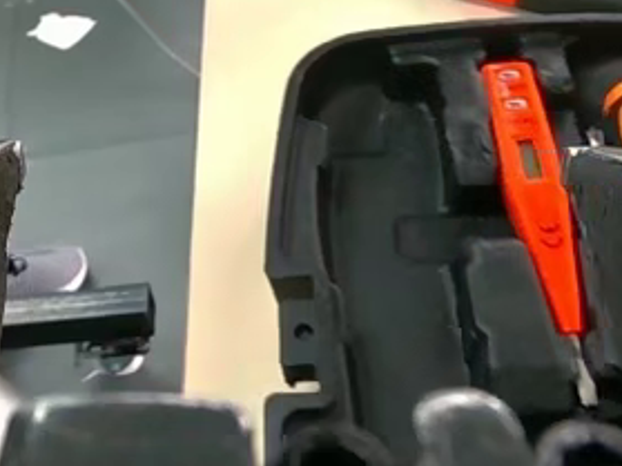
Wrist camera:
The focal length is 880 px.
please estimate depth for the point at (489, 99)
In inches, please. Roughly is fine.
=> 11 inches
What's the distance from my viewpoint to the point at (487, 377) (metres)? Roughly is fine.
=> 0.23 metres
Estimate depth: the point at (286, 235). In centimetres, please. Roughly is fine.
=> 25 centimetres
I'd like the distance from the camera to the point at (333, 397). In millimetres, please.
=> 220 millimetres
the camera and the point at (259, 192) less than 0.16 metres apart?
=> no
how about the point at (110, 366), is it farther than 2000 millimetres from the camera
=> no
